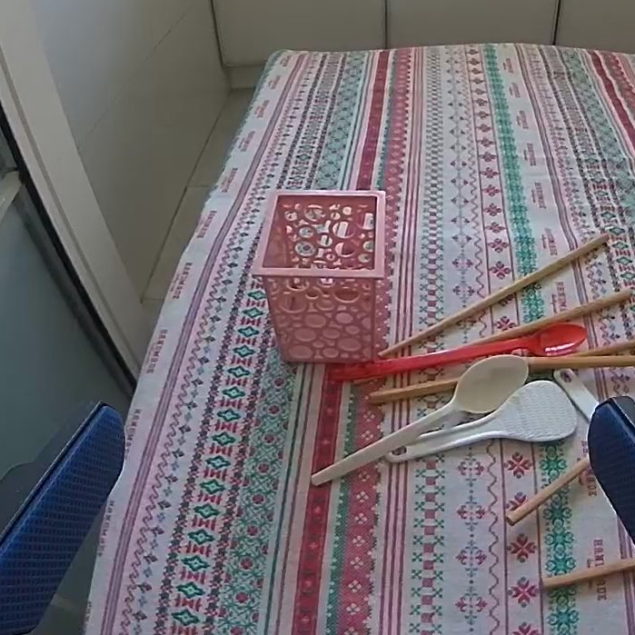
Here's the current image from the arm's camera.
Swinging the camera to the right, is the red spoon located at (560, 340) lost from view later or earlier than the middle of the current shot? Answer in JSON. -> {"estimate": "later"}
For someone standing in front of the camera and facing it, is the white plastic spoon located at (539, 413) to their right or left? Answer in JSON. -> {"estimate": "left"}
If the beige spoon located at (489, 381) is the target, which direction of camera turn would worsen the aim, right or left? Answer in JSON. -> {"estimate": "left"}
